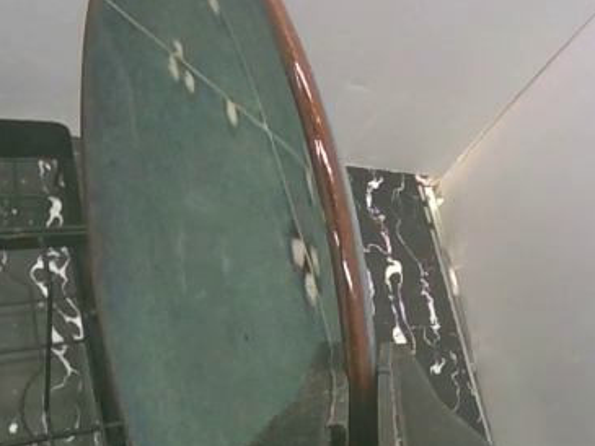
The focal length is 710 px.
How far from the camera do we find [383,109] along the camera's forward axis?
2.293 ft

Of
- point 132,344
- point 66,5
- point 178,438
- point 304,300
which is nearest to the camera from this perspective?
point 304,300

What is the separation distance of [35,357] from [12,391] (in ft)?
0.097

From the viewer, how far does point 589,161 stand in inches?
23.95

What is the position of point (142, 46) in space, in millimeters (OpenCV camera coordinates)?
(-46, -53, 224)

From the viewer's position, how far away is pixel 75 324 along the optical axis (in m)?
0.562

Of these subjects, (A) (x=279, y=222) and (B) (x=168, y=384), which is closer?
(A) (x=279, y=222)

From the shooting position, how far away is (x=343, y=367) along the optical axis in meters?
0.120

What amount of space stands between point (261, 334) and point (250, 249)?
0.023 meters

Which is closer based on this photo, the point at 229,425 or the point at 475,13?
the point at 229,425

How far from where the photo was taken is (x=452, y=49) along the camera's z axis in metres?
0.639

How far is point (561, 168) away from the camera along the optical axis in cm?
64.0

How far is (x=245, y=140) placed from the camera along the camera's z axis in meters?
0.185

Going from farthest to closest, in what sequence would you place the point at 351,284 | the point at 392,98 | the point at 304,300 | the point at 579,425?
1. the point at 392,98
2. the point at 579,425
3. the point at 304,300
4. the point at 351,284

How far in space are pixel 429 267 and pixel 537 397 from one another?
0.575 feet

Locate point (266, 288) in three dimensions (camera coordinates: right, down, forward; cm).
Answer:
(-0.8, 1.7, 18.4)

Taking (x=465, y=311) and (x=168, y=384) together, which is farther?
(x=465, y=311)

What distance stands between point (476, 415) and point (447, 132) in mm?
296

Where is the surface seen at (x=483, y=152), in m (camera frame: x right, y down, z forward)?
(0.201, -0.076, 0.750)

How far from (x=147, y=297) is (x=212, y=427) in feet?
0.183

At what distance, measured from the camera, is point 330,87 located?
66.0 centimetres

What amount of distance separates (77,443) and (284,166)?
42.0 centimetres

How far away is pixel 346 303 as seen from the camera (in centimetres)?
12.3
